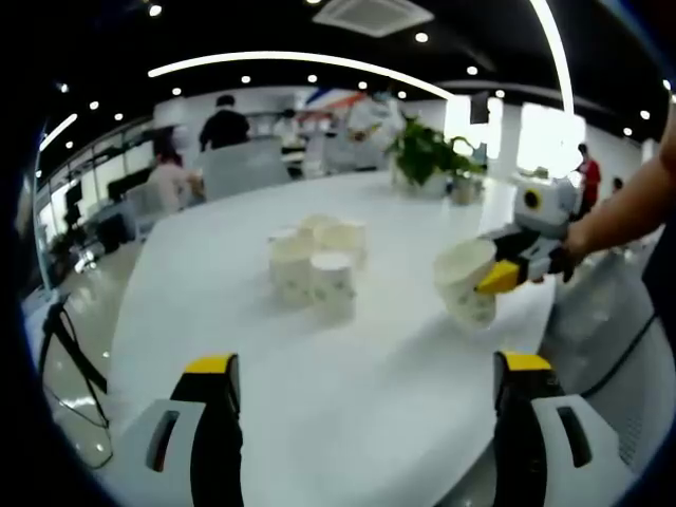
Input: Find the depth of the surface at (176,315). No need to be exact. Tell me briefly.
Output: Its depth is about 11 inches.
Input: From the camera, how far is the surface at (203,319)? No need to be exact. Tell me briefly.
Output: Close to 11 inches.
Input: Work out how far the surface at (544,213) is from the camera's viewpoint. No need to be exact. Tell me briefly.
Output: 8 inches.
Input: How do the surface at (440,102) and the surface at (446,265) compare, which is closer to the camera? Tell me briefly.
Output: Pretty sure it's the surface at (446,265).
